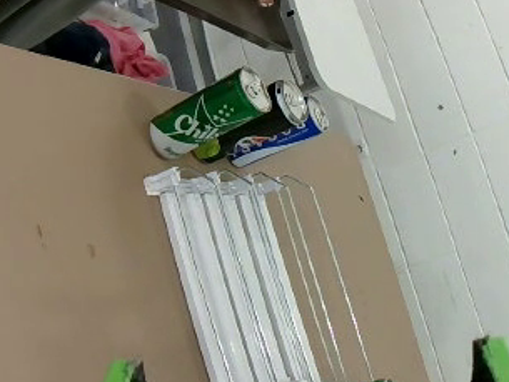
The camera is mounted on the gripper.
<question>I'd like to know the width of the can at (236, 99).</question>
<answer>4.7 cm</answer>
